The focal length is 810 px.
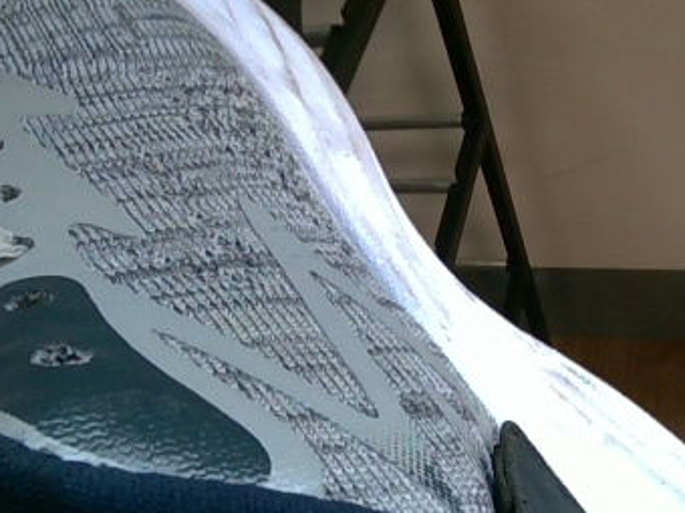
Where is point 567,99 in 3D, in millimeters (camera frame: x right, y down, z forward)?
(156, -109, 547)

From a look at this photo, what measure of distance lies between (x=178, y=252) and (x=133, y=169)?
0.02 meters

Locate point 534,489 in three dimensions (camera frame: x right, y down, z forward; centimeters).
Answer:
(1.9, 2.4, 8.0)

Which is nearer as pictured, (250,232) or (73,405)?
(73,405)

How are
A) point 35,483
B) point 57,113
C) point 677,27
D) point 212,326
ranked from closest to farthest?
1. point 35,483
2. point 212,326
3. point 57,113
4. point 677,27

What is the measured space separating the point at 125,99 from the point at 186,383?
61 millimetres

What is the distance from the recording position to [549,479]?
0.08 m

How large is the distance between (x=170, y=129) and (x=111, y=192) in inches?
0.69

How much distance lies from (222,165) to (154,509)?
0.06 m

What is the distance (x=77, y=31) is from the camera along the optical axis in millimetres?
135

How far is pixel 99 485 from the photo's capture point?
0.06m

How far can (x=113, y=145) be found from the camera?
0.11 m

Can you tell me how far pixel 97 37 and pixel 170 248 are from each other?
0.180ft

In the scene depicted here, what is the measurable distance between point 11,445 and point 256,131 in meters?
0.07

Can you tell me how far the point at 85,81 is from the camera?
0.411 feet

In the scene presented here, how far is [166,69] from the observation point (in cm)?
13.0

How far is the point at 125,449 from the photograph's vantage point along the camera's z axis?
66 millimetres

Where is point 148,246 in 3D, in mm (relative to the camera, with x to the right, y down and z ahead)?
(-22, -1, 95)

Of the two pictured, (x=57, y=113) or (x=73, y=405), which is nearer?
(x=73, y=405)

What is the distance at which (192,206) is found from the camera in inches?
4.10

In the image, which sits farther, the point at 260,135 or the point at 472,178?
the point at 472,178

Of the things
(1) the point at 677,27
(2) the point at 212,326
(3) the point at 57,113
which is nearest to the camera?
(2) the point at 212,326

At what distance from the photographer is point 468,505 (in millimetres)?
75
